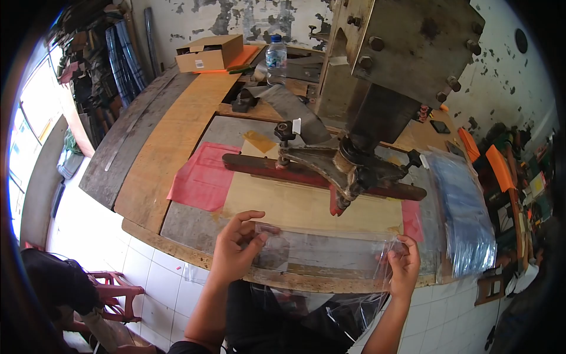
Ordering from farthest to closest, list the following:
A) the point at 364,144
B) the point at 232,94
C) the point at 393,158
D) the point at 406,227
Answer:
1. the point at 232,94
2. the point at 393,158
3. the point at 406,227
4. the point at 364,144

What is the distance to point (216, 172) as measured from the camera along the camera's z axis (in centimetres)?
42.6

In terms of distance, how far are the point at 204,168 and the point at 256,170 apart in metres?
0.16

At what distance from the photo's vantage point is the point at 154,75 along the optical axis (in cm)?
129.5

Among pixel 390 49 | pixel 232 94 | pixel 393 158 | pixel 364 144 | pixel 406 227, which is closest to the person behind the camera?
pixel 390 49

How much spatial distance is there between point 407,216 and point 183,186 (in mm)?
587

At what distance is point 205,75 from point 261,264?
772mm

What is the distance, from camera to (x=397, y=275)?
276mm

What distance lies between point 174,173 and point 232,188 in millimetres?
176

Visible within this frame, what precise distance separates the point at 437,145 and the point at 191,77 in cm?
116.2

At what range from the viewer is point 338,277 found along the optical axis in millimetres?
328

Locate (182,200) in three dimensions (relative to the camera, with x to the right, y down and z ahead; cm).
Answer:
(-25.2, 6.0, 37.6)

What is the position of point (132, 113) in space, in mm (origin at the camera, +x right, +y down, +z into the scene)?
(-672, -269, 534)

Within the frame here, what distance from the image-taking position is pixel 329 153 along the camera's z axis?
295 mm

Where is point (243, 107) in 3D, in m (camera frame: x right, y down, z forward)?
(-0.140, -0.214, 0.535)

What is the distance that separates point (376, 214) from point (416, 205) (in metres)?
0.17

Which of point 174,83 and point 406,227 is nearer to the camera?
point 406,227

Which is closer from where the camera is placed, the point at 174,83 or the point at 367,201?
the point at 367,201

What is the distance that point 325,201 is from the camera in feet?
1.33

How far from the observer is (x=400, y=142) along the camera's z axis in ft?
1.87

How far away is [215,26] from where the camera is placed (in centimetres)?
110.3

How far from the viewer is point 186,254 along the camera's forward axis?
32.0cm
